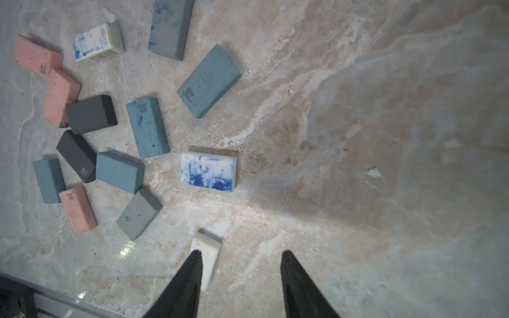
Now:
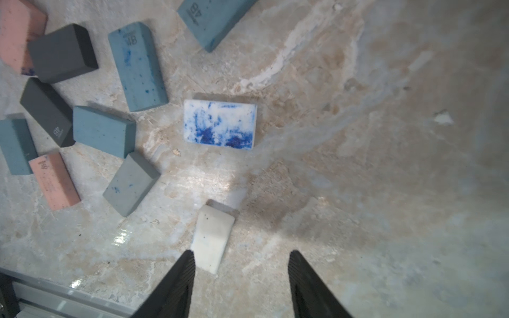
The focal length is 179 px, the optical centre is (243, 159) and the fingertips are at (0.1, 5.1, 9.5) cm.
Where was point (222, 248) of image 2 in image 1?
[211, 268]
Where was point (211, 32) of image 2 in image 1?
[201, 107]
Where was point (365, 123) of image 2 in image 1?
[318, 173]
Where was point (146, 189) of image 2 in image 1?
[150, 219]
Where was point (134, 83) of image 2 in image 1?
[144, 139]
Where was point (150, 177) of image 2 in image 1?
[154, 210]
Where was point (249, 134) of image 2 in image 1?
[230, 180]
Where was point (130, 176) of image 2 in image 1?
[139, 208]
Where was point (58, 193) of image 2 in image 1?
[80, 219]
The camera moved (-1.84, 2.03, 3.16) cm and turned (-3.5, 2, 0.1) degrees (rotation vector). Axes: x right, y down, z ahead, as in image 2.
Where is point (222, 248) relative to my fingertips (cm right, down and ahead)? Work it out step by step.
In image 1: (211, 268)
Lens distortion: small
With the camera's turn undone = (211, 268) rotated by (3.5, -2, -0.1) degrees = (206, 254)
Parallax in x = 206 - 222 = -16 px
Pixels from centre = 206 - 243 = -37 px
Depth = (focal length * move right - pixels from centre * move ahead) / parallax = (179 * (-1.84) - (-37) * 3.16) / (-16) = (-329.36 - (-116.92)) / (-16) = -212.44 / (-16) = 13.3 cm
Right of the camera: about -1.5 cm
Down from the camera: about 6.1 cm
Offset = (right, down, depth) - fingertips = (-1.5, 6.1, 13.3) - (0.1, 5.1, 9.5) = (-1.6, 1.0, 3.8) cm
Is that point where the fingertips would close? no
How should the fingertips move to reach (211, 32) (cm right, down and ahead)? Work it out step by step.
In image 1: (201, 107)
Lens distortion: small
With the camera's turn undone = (201, 107) rotated by (3.5, -2, -0.1) degrees = (193, 94)
Parallax in y = 94 - 32 = 62 px
Pixels from centre = 94 - 159 = -65 px
Depth = (focal length * move down - pixels from centre * move ahead) / parallax = (179 * 2.03 - (-65) * 3.16) / 62 = (363.37 - (-205.4)) / 62 = 568.77 / 62 = 9.2 cm
Right of the camera: about -1.6 cm
Down from the camera: about -6.1 cm
Offset = (right, down, depth) - fingertips = (-1.6, -6.1, 9.2) - (0.1, 5.1, 9.5) = (-1.7, -11.2, -0.3) cm
Is that point where the fingertips would close? no
